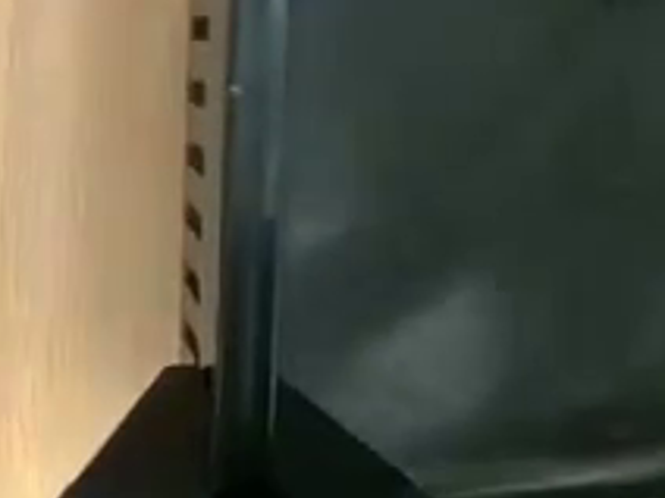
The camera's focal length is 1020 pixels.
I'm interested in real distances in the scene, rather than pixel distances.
<question>Give an estimate of the distance between point 133,176 and point 371,211.</question>
<answer>Just about 39 millimeters.</answer>
<question>distance camera point 628,446</question>
<answer>Somewhere near 197 millimeters.</answer>
<question>Does the gap between the lens and point 23,73 exceed 90 millimeters?</question>
<answer>yes</answer>
<question>Point 632,104 vs point 133,176: is the first one farther from the camera?</question>
<answer>yes</answer>
